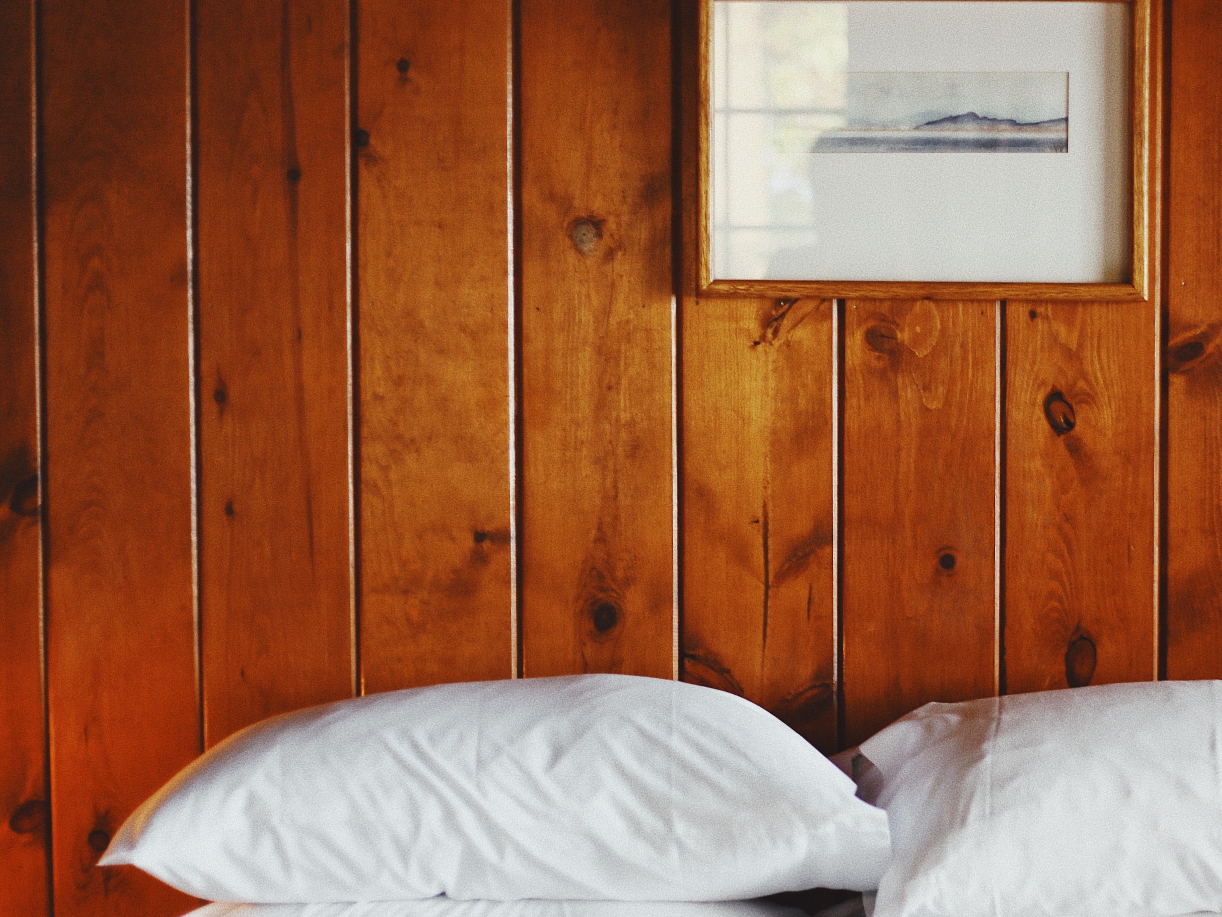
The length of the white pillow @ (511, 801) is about 0.6 m.
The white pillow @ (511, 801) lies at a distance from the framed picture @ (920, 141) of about 0.7 m.
